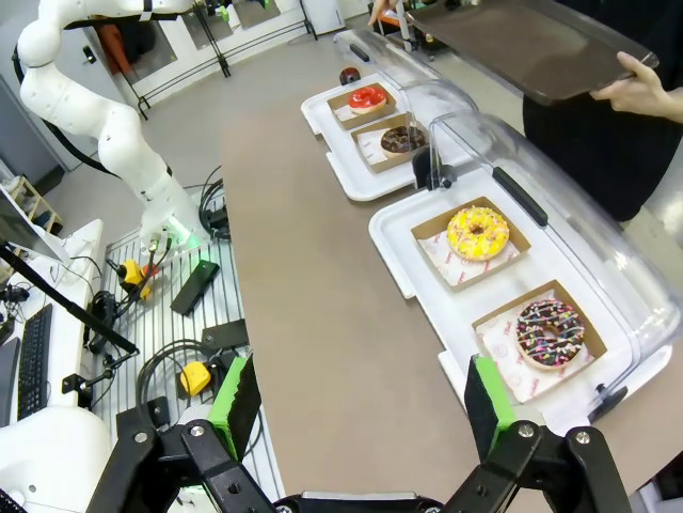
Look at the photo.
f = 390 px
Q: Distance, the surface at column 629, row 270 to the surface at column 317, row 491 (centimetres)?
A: 45.1 centimetres
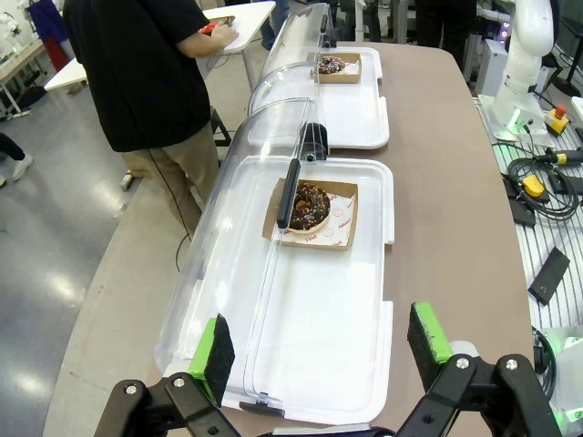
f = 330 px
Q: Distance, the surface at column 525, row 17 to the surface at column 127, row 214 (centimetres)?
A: 208.7 centimetres
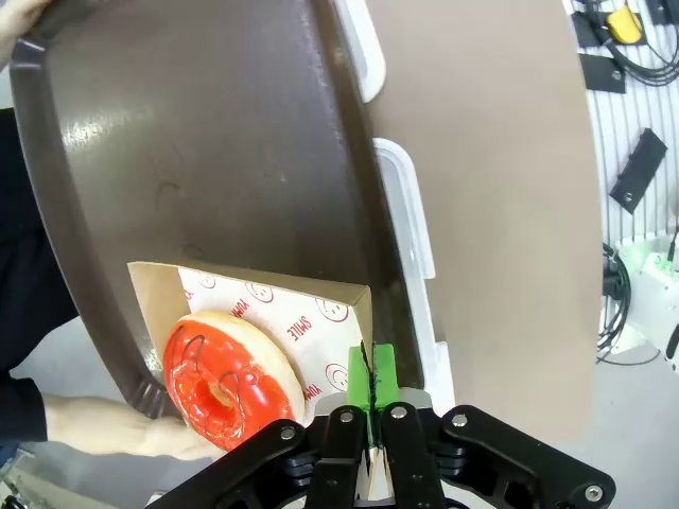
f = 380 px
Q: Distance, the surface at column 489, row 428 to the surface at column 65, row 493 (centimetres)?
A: 467.5 centimetres
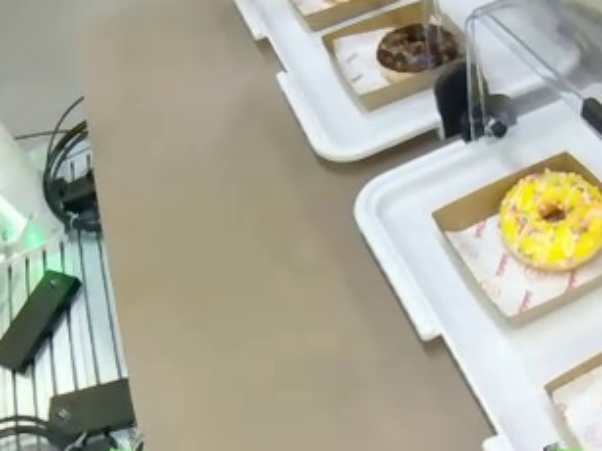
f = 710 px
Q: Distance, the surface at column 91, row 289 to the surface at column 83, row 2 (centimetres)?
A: 262.1 centimetres
